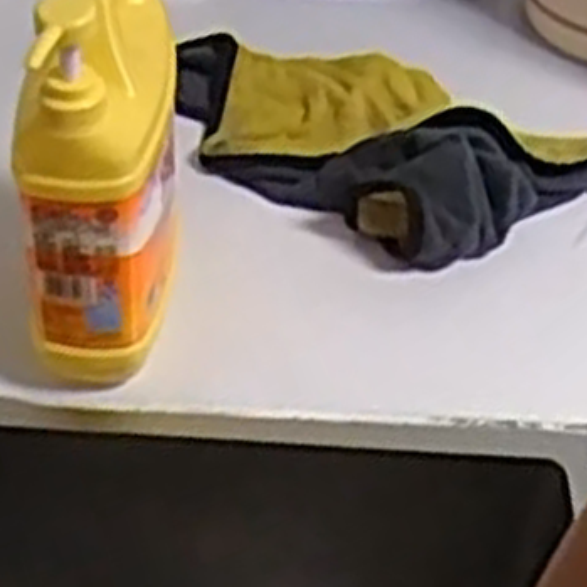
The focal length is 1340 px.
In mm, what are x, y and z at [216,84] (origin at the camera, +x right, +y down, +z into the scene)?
(-56, -153, 971)

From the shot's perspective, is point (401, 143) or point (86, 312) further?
point (401, 143)

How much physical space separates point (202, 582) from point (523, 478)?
23.0 centimetres

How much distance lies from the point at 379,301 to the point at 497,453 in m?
0.334

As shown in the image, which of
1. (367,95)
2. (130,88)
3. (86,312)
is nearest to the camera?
(130,88)

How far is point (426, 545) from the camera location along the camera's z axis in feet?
2.690

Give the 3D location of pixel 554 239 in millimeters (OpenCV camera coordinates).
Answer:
(215, -46, 1128)

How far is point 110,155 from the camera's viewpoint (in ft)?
2.115

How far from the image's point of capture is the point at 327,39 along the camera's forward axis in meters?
1.158

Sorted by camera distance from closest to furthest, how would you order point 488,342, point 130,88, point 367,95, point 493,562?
point 130,88 → point 493,562 → point 367,95 → point 488,342

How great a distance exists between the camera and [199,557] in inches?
33.66

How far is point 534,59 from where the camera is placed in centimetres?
119.2

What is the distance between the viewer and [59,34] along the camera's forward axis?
591 millimetres

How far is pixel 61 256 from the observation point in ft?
2.280

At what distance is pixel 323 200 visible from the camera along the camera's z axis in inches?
34.76

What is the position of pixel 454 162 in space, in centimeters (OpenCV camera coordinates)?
(10.2, -8.3, 84.9)

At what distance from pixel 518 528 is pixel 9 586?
0.320 metres

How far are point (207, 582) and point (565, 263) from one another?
0.440 m

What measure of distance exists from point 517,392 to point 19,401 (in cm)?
50.5

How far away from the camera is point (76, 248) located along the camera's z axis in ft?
2.262

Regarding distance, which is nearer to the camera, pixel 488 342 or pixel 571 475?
pixel 571 475

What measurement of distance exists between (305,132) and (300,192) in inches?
2.75
